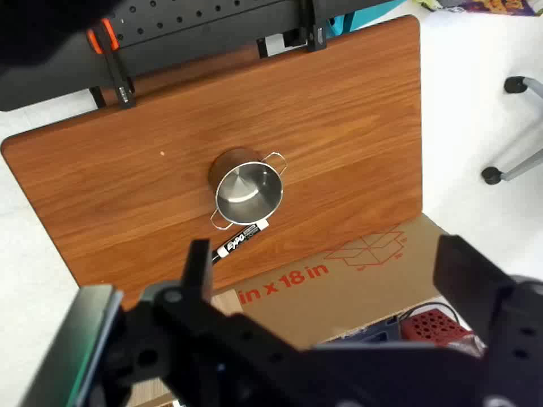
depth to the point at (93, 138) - 52.8 centimeters
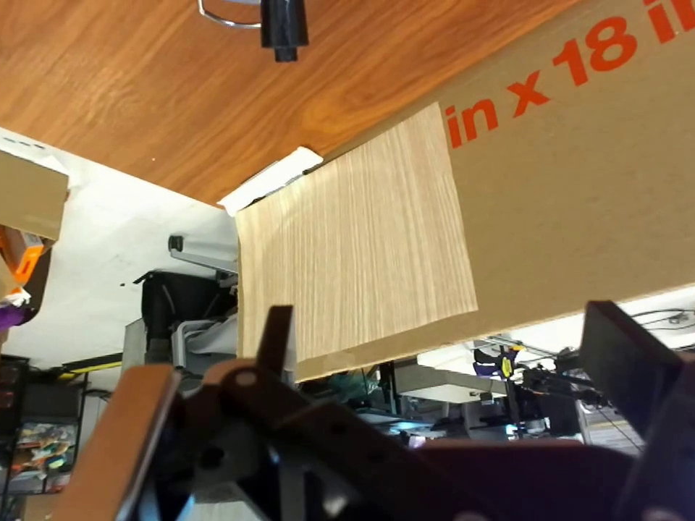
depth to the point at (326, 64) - 32.5 centimeters
